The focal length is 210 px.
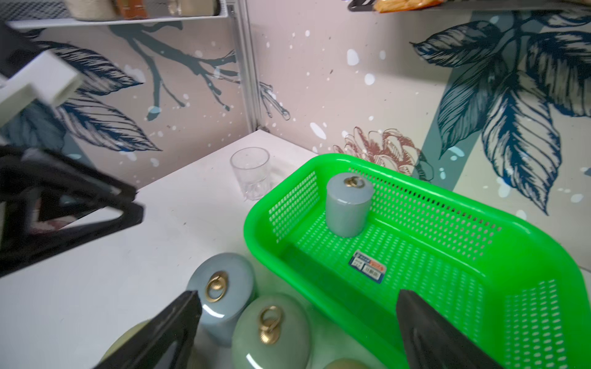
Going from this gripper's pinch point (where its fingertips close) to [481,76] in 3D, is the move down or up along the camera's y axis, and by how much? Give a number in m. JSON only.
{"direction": "up", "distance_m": 0.220}

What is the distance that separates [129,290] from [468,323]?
1.624 feet

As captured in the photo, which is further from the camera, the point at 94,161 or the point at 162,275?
the point at 94,161

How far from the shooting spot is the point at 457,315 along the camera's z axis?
283 millimetres

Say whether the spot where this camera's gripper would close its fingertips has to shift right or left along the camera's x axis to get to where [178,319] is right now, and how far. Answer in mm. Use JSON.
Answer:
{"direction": "left", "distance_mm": 47}

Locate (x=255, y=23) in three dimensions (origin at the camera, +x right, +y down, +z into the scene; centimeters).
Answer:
(-11.5, -42.4, 59.2)

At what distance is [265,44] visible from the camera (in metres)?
0.603

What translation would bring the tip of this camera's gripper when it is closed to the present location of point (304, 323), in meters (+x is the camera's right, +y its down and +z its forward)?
(0.008, 0.081, 0.114)

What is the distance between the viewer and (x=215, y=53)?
0.586 metres

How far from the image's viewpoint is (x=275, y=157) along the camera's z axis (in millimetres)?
599

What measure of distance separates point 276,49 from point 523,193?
635 mm

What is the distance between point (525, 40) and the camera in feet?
1.002

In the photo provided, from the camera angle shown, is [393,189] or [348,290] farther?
[393,189]

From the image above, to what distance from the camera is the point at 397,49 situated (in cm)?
40.7

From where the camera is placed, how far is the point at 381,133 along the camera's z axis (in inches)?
19.54

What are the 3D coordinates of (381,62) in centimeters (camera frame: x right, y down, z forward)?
(18.0, -23.5, 43.5)

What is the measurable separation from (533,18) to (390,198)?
306 millimetres

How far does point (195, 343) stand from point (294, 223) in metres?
0.216

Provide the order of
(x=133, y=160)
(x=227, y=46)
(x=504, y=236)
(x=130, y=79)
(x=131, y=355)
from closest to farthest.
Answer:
(x=131, y=355)
(x=504, y=236)
(x=130, y=79)
(x=133, y=160)
(x=227, y=46)

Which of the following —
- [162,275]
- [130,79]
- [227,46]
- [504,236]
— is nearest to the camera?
[504,236]

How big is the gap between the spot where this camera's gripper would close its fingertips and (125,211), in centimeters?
14.5

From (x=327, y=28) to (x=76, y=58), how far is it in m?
0.517

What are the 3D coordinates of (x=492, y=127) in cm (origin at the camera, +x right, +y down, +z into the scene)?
(35.3, -9.3, 37.1)

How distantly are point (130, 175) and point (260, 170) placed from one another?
0.387m

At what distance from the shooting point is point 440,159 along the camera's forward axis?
17.40 inches

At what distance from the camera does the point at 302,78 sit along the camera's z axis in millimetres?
572

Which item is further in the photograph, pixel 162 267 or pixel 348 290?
pixel 162 267
